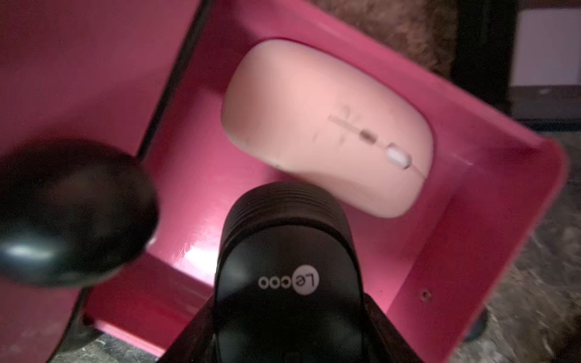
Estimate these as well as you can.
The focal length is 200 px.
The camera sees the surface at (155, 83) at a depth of 7 centimeters.
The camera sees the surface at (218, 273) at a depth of 7 centimeters.
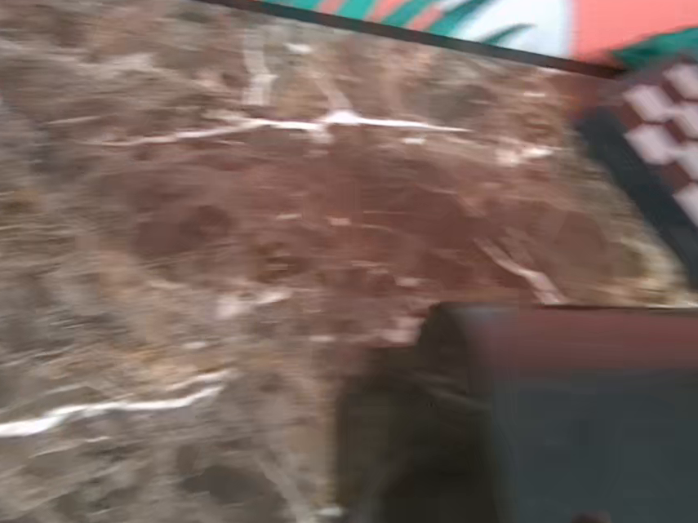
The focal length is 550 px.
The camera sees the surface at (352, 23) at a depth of 46 centimeters.
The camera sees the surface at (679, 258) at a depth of 45 centimeters.
